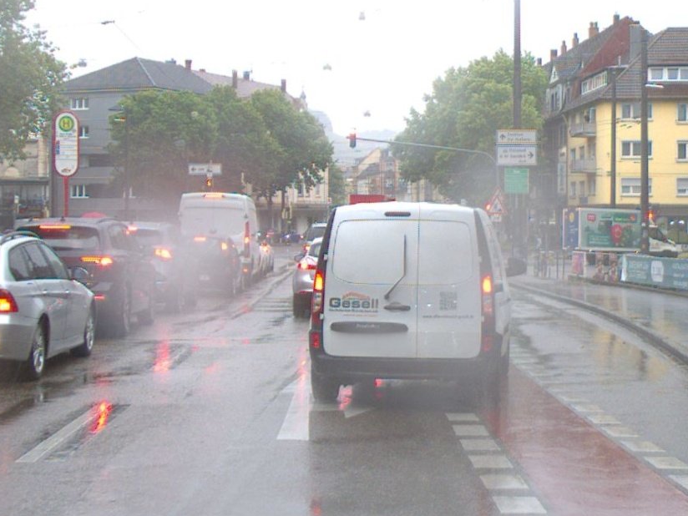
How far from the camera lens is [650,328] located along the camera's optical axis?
2114cm

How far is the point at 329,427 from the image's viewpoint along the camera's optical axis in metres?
11.0

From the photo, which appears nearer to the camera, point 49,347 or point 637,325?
point 49,347

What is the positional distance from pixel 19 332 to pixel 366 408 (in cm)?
377

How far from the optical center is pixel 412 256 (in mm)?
11551

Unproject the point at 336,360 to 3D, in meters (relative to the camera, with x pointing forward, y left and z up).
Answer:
(11.61, 0.05, -0.83)

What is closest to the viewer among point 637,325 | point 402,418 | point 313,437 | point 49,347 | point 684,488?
point 684,488

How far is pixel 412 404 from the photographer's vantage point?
456 inches

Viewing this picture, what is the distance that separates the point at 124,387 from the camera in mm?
13507

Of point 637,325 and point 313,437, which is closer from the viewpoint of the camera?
point 313,437

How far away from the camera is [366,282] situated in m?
11.6

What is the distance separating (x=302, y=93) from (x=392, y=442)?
294 cm

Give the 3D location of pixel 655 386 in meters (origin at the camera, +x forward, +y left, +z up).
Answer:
(14.23, -3.33, -1.31)

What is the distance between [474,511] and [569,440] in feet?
3.22

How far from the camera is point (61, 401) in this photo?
12.5 m

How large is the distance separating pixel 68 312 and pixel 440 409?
5159mm

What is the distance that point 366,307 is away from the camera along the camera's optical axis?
11615 millimetres

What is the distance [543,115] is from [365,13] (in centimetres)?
877

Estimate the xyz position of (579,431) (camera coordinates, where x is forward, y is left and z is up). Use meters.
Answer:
(10.90, -1.92, -1.35)

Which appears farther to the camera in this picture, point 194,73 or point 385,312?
point 194,73

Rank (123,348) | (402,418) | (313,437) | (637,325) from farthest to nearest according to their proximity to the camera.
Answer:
(637,325), (123,348), (402,418), (313,437)

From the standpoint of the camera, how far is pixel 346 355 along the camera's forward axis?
11.7 m

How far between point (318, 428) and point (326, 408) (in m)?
0.34
